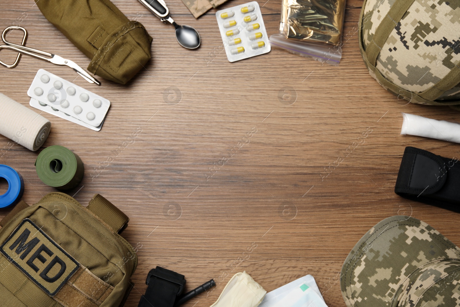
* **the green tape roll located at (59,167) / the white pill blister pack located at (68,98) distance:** 9.5 cm
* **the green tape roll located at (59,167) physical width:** 5.8 cm
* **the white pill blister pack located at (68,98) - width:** 3.9 cm
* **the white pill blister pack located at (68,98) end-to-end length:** 10.4 cm
